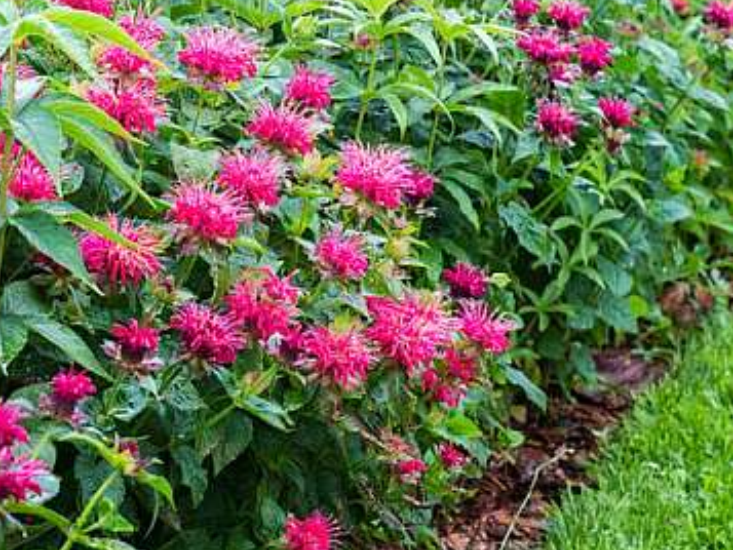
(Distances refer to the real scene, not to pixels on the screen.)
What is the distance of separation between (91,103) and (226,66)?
1.06ft

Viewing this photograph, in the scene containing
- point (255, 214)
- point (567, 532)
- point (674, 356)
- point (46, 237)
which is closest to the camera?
point (46, 237)

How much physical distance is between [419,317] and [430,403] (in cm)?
32

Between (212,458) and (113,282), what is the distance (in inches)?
11.4

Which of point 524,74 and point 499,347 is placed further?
point 524,74

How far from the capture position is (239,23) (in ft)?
8.77

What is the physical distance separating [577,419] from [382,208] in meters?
1.40

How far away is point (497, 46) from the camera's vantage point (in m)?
3.06

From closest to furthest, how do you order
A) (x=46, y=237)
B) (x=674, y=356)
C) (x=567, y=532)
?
(x=46, y=237) < (x=567, y=532) < (x=674, y=356)

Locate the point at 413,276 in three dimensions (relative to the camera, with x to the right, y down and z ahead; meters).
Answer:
(0.08, 0.00, 2.85)

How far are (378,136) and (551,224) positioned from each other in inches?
21.3

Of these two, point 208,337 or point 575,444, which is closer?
point 208,337

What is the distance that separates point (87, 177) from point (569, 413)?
1.69 m

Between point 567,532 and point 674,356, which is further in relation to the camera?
point 674,356

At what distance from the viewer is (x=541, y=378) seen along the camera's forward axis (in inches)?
136

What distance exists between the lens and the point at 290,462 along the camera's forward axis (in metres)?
2.22

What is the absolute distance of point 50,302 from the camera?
1.92 meters

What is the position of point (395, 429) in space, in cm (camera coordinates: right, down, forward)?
(4, 23, 239)

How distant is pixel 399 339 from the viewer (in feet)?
6.97

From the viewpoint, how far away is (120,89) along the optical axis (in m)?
2.03

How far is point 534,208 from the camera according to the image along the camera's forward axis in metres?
3.20

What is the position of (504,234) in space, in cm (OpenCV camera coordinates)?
(27, -8, 314)

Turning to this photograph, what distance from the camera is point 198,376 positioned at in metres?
1.95
